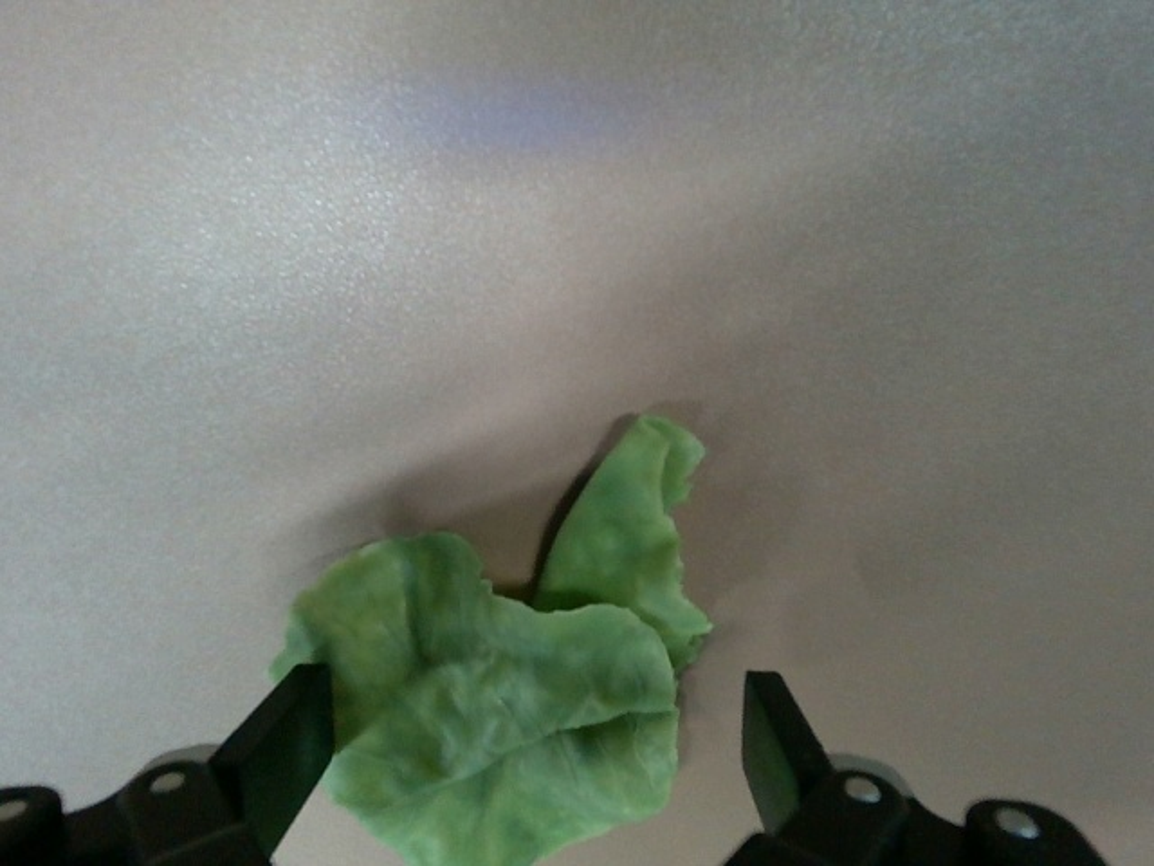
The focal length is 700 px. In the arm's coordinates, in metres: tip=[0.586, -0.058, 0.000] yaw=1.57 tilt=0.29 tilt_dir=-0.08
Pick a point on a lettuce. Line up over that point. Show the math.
Lettuce: pixel (507, 729)
Where the gripper would land: (538, 704)
Gap right in the picture ≈ -0.005 m
Gap up in the picture ≈ 0.008 m, ignoring height (the point only appears below the landing spot because of the viewpoint)
Picture right, in the arm's axes = (cos(yaw), sin(yaw)) = (cos(1.57), sin(1.57)) = (0.001, 1.000)
Picture up, in the arm's axes = (-sin(yaw), cos(yaw)) = (-1.000, 0.001)
Move = gap right · picture right + gap up · picture up = -0.005 · (0.001, 1.000) + 0.008 · (-1.000, 0.001) = (-0.008, -0.005) m
New position = tip + move = (0.586, -0.058) + (-0.008, -0.005) = (0.578, -0.063) m
Distance to move = √((-0.008)² + (-0.005)²) = 0.009 m
Lined up before the move (within 0.02 m)? 0.009 < 0.02, so yes
